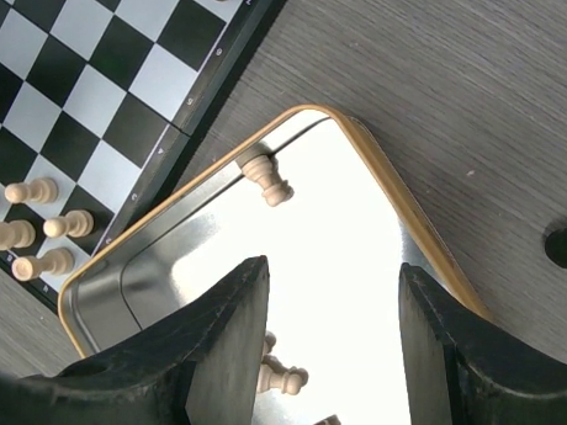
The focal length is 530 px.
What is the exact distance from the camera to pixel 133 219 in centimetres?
32.4

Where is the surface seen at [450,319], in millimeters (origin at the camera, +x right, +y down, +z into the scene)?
(31, 20, 96)

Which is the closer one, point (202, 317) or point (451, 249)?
point (202, 317)

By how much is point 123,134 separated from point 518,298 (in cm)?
23.9

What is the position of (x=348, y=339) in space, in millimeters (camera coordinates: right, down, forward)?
(37, 71, 297)

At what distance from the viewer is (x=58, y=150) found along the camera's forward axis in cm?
33.5

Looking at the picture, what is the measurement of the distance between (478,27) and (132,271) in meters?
0.24

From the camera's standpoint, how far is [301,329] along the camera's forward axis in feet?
1.00

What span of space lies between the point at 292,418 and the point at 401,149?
16.6cm

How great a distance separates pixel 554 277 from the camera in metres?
0.26

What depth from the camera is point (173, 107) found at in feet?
1.01

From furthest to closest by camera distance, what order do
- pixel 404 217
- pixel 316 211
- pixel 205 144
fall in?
pixel 205 144
pixel 316 211
pixel 404 217

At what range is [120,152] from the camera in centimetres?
32.2

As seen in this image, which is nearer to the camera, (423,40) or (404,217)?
(404,217)

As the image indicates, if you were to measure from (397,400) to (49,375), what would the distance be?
231 millimetres

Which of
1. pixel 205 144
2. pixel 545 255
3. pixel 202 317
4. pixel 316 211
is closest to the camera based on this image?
pixel 202 317

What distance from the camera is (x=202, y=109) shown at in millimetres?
306

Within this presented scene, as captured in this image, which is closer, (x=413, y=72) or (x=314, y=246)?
(x=413, y=72)

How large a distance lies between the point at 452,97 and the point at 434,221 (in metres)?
0.07

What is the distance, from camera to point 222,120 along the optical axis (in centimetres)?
31.7

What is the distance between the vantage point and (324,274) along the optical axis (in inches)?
11.76

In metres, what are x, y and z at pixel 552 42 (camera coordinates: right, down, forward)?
(0.135, -0.086, 0.254)

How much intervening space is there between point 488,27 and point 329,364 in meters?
0.20
